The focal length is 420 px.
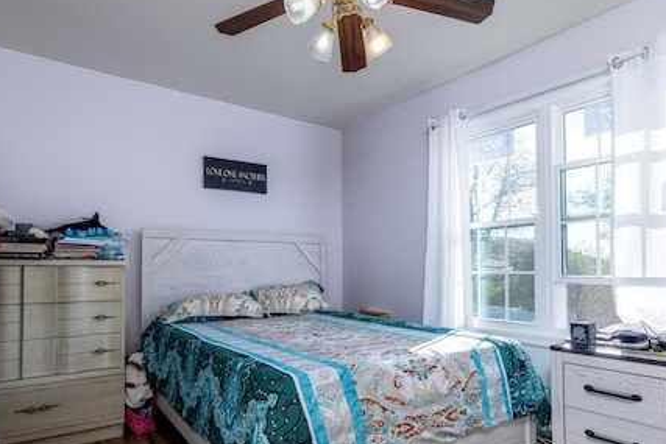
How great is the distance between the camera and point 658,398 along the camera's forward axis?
1842mm

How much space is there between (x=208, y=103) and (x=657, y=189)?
11.0 feet

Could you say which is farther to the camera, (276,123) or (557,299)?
(276,123)

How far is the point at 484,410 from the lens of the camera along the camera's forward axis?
6.60 feet

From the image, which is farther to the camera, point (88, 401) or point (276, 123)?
point (276, 123)

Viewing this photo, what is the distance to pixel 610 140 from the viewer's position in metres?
2.59

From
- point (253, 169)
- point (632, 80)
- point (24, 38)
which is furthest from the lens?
point (253, 169)

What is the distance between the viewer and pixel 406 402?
1.74m

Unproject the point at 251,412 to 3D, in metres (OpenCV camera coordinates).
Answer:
(-0.30, 0.71, 1.50)

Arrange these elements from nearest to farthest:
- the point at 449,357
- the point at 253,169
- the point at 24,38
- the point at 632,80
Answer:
1. the point at 449,357
2. the point at 632,80
3. the point at 24,38
4. the point at 253,169

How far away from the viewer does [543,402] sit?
228 cm

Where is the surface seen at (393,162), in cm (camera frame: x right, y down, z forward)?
(56, -53, 400)

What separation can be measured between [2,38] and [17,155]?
0.74m

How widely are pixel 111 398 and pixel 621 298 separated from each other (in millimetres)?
3141

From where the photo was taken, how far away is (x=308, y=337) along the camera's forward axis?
2441 mm

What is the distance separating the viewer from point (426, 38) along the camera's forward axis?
9.35ft

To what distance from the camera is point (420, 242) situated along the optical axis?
365cm

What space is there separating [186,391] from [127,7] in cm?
220

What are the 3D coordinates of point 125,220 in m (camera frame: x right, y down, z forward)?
(-1.64, 0.00, 3.35)

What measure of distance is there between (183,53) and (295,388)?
2.52 metres

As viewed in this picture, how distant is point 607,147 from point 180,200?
3.14m

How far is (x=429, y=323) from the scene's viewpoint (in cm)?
329

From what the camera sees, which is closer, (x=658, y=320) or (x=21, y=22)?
(x=658, y=320)
